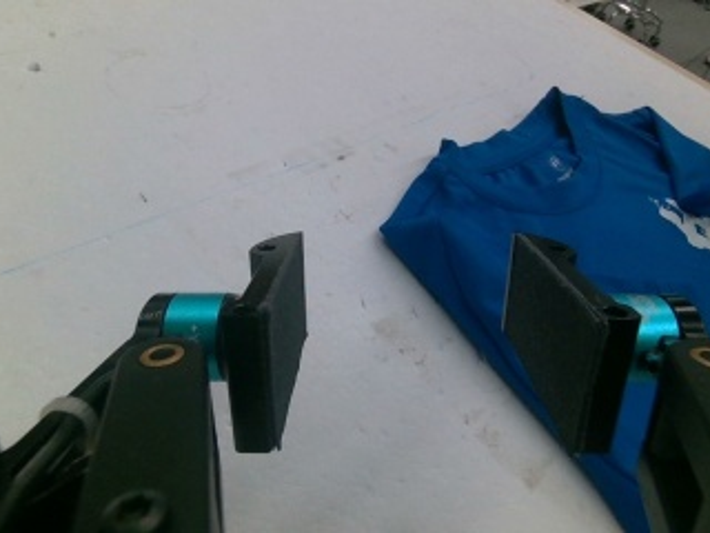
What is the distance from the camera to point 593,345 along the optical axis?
0.076 meters

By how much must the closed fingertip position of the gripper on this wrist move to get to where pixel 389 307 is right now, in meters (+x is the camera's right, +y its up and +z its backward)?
(0.001, -0.014, -0.077)

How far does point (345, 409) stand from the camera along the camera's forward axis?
0.515ft

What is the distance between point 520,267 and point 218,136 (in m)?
0.171

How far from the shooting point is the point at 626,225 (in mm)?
264

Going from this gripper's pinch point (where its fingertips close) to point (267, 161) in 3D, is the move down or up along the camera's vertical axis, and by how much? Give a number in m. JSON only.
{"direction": "up", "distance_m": 0.052}

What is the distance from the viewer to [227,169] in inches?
8.56

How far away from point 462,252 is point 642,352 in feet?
0.349

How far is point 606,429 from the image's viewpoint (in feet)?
0.261

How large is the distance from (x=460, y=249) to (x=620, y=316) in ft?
0.352

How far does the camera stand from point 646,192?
0.293 metres

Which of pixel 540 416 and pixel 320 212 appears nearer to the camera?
pixel 540 416

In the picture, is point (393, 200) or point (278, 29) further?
point (278, 29)

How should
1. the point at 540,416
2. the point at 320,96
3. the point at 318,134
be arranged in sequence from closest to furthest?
the point at 540,416 → the point at 318,134 → the point at 320,96

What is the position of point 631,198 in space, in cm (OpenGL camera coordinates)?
(16.5, 4.0, -28.3)

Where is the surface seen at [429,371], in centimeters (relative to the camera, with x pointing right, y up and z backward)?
(2.7, -3.8, -17.4)

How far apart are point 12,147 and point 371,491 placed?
0.190 m

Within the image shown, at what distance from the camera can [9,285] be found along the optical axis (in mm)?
157

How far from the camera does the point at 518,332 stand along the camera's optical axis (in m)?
0.110

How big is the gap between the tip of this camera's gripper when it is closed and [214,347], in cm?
4.9

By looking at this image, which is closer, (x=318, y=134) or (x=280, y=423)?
(x=280, y=423)

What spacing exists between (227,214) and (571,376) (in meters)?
0.153

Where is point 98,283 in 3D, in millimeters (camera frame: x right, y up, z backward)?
(-87, -6, -165)

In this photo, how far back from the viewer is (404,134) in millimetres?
273

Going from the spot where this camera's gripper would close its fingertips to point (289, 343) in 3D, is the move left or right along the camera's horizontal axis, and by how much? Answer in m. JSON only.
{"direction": "left", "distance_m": 0.025}

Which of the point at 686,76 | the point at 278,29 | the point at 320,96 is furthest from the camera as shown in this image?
the point at 686,76

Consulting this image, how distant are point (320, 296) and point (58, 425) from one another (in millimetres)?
123
